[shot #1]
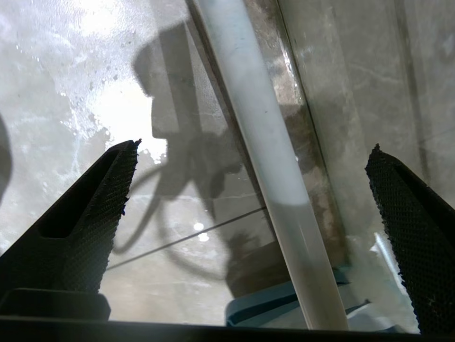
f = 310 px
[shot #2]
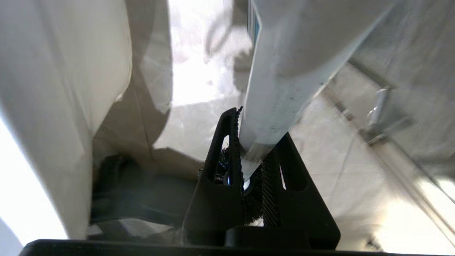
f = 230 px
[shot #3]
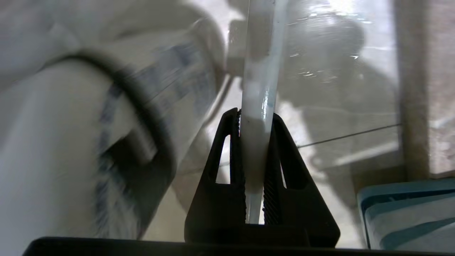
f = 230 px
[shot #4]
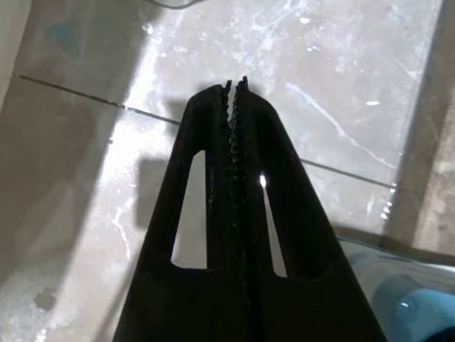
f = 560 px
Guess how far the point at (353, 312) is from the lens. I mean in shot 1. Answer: 18.8cm.
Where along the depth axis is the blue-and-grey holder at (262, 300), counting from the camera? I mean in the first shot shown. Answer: 22.8cm.
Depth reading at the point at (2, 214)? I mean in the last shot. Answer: 40.2cm.
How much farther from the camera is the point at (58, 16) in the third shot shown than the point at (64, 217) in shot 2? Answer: 4.2cm.
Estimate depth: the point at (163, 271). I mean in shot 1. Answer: 27.0cm.
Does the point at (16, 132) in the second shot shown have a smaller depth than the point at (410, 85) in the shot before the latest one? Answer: Yep.
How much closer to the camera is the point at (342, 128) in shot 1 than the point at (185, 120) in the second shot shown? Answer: 42.1cm.
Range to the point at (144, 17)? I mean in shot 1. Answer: 21.3cm.
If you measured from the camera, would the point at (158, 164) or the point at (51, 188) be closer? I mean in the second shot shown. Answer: The point at (51, 188).
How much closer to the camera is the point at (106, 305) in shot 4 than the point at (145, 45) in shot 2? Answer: 10.2cm.
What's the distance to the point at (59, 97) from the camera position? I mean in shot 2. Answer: 23.0cm.
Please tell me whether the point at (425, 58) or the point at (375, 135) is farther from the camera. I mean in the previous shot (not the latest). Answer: The point at (375, 135).
